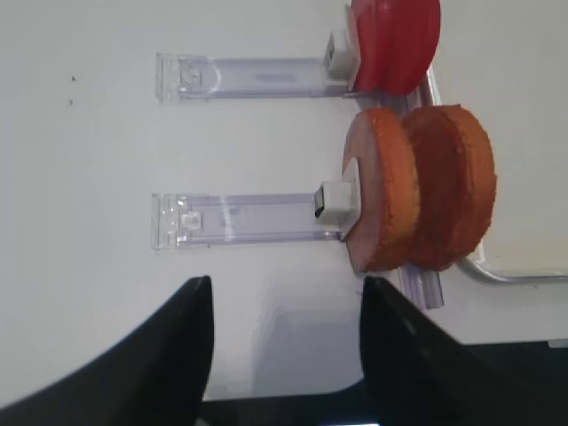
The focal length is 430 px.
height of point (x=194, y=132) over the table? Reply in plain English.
It's 0.000 m up.
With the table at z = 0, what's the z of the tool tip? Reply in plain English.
The drop is 0.164 m.
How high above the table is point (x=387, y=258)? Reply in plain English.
It's 0.068 m up.
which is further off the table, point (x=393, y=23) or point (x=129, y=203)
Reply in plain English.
It's point (x=393, y=23).
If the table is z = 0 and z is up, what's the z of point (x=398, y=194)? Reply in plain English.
It's 0.097 m up.
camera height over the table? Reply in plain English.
It's 0.286 m up.
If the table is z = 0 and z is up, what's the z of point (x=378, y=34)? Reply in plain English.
It's 0.070 m up.
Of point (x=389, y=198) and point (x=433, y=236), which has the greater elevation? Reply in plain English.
Point (x=389, y=198) is higher.
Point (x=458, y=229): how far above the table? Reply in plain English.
Its height is 0.079 m.
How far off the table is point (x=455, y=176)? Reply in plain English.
It's 0.088 m up.
